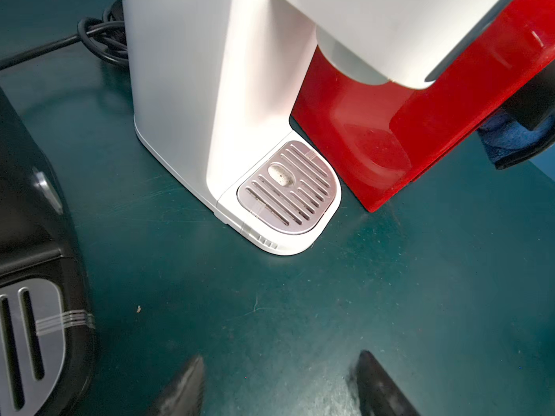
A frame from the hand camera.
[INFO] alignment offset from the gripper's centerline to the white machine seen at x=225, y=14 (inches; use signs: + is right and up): -1.0, 4.0
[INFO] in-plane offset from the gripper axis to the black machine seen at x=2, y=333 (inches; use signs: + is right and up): -5.6, -1.3
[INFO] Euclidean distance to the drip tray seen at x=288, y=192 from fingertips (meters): 0.142
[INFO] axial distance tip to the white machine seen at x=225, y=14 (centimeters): 8.0
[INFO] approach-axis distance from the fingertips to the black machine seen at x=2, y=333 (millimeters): 28
